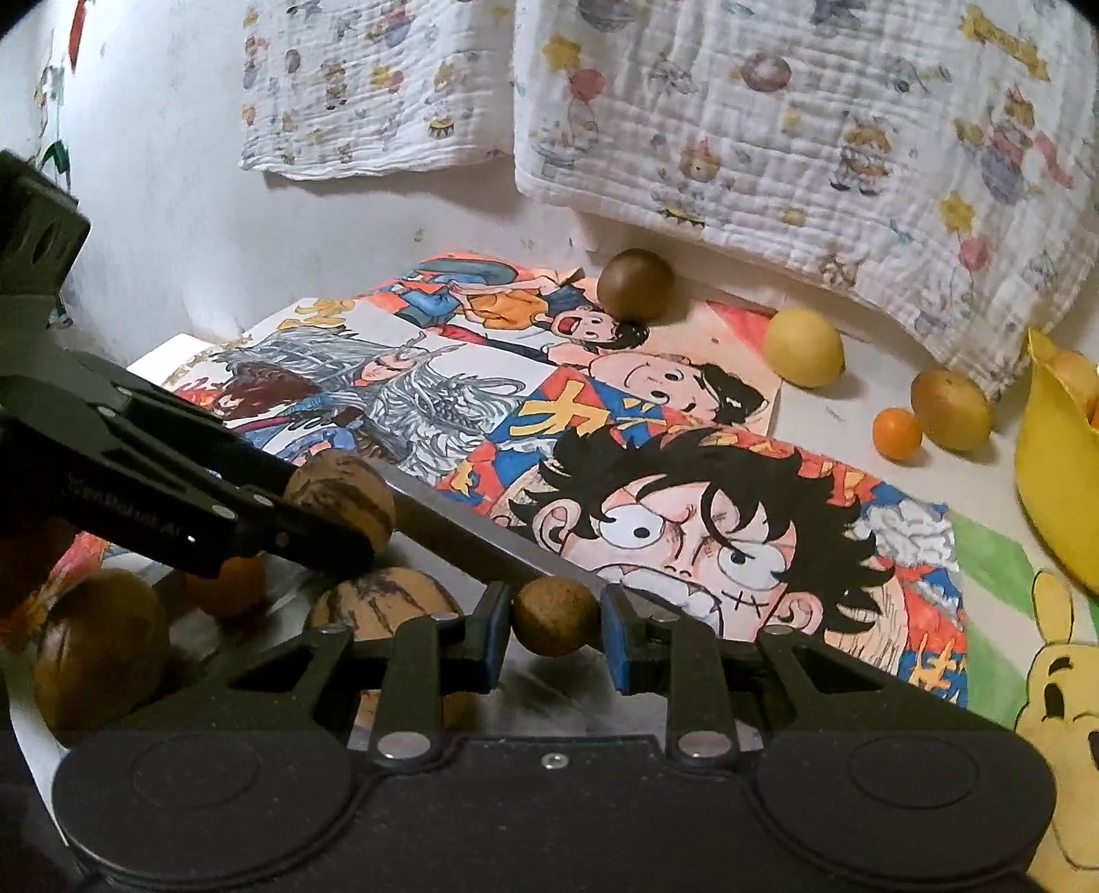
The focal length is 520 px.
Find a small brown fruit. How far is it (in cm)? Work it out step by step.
Pixel: (555, 612)
Opposite edges: (555, 576), (555, 656)
Size in the image = 656 - 576 = 80 px
Real size ~ 2.3 cm
Depth = focal length * real size / size in the image = 520 * 2.3 / 80 = 14.9 cm
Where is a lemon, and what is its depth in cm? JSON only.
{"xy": [803, 348], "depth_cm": 32.2}
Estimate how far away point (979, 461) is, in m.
0.283
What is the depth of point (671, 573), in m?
0.210
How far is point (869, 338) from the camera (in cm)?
34.5
